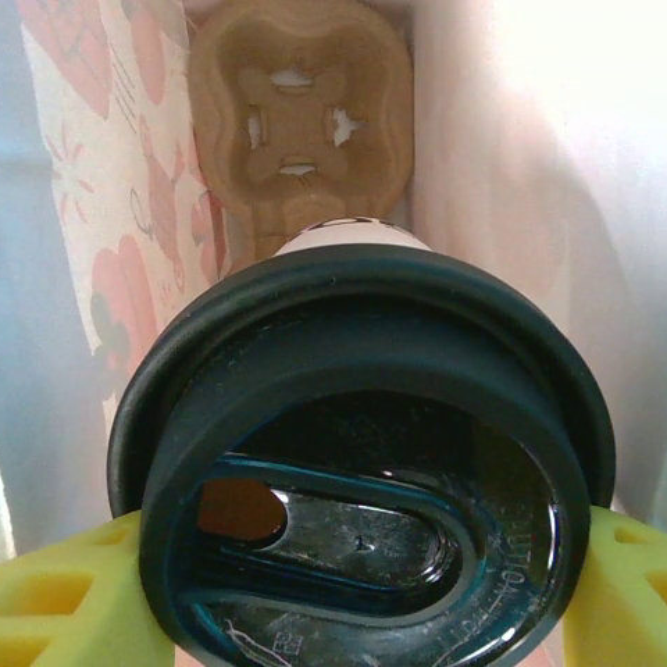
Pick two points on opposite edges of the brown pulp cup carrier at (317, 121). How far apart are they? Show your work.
Real size ≈ 10.3 cm
Edge pixels: (196, 137), (411, 109)
Size in the image = sqrt((411 - 196)^2 + (137 - 109)^2) = 217 px
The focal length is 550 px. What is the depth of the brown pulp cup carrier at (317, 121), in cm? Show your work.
Distance from the camera = focal length * real size / size in the image = 550 * 10.3 / 217 = 26.1 cm
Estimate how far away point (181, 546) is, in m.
0.076
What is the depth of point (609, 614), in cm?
7.4
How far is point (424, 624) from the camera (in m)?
0.086
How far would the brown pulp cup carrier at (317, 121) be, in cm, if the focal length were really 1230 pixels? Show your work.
Distance from the camera = focal length * real size / size in the image = 1230 * 10.3 / 217 = 58.4 cm
